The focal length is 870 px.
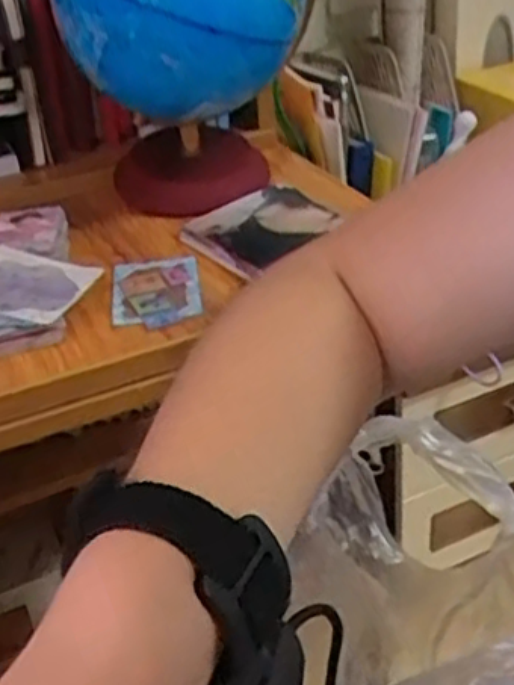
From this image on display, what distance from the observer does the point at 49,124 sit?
38.50 inches

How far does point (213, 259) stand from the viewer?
29.26 inches

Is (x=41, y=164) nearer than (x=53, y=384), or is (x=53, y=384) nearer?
(x=53, y=384)

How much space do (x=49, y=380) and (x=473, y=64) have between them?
3.187ft

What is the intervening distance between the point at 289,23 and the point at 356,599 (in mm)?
518

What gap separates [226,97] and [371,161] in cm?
42.2

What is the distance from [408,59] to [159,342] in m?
0.77

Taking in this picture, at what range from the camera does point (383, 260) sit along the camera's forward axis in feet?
1.10

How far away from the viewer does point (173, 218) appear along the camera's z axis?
2.700 feet

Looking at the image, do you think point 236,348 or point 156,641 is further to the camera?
point 236,348

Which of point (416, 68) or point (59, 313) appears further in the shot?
point (416, 68)

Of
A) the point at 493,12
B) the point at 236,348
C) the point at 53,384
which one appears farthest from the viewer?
the point at 493,12

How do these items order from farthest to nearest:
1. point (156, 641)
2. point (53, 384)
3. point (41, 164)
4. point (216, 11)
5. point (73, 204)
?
point (41, 164) > point (73, 204) > point (216, 11) > point (53, 384) > point (156, 641)

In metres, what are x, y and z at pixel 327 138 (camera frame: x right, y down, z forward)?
(0.084, -0.245, 1.051)

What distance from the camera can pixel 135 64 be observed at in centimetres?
72.0

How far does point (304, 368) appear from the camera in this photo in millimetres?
301

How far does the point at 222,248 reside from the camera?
0.75 meters

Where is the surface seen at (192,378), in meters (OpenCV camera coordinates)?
(-0.021, 0.012, 0.281)

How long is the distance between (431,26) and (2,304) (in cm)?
86.6

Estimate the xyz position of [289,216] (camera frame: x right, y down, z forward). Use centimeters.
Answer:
(2.8, -10.9, 76.1)

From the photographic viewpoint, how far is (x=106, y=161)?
2.967ft

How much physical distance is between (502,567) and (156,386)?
0.29 m

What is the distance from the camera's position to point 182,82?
0.73 m
